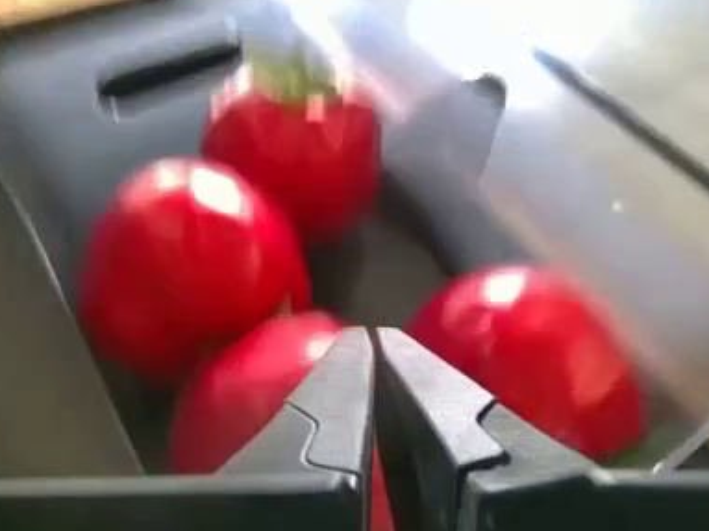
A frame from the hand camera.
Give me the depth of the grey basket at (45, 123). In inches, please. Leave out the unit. 7.3
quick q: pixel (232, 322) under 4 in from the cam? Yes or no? No
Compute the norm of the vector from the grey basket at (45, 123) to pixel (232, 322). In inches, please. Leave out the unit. 3.9
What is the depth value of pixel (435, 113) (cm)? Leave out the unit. 22.0
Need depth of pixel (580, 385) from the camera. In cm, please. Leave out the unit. 13.8
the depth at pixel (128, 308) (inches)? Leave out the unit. 5.7
